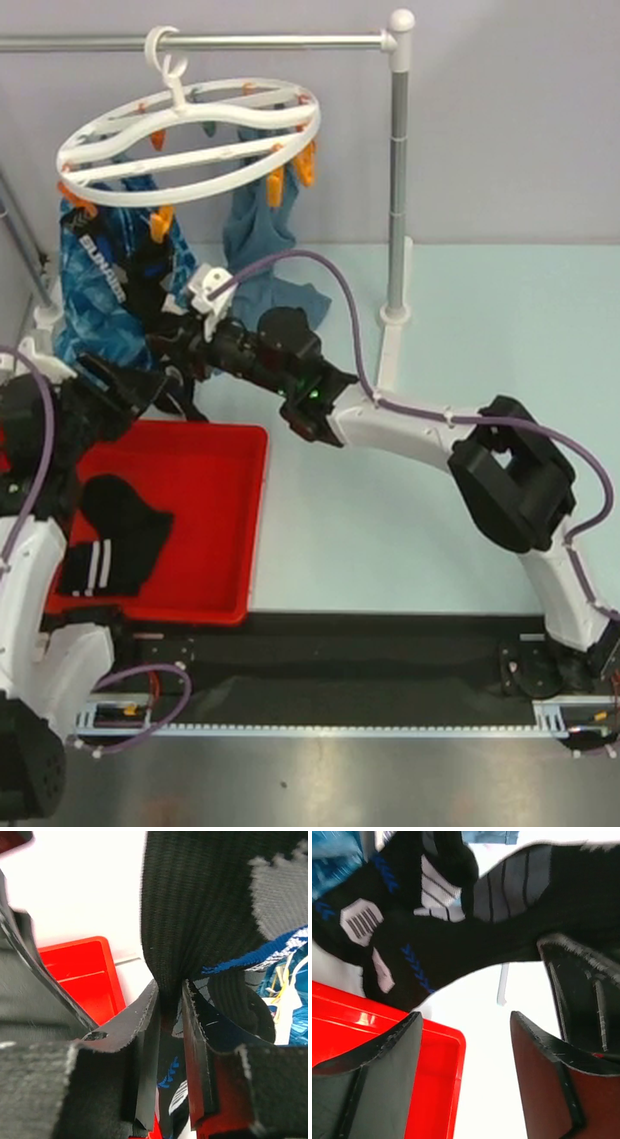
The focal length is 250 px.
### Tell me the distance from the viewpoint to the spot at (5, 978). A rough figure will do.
approx. 5 inches

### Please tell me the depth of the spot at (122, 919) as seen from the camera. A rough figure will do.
approx. 20 inches

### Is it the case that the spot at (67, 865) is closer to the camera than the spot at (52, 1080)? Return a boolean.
false

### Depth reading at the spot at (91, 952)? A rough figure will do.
approx. 20 inches

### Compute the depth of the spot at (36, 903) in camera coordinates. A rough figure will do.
approx. 17 inches

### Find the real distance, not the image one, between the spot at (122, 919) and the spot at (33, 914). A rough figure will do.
approx. 6 inches

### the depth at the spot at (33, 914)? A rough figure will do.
approx. 18 inches

